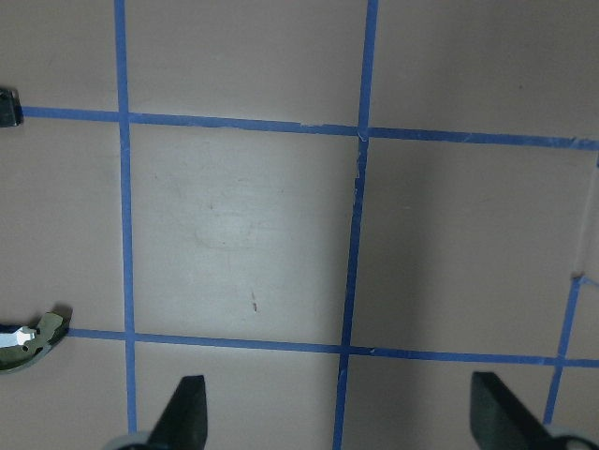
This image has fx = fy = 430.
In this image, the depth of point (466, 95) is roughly 0.423 m.
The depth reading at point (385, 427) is 0.508 m.
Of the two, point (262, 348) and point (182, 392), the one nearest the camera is point (182, 392).
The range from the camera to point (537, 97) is 0.423 m.
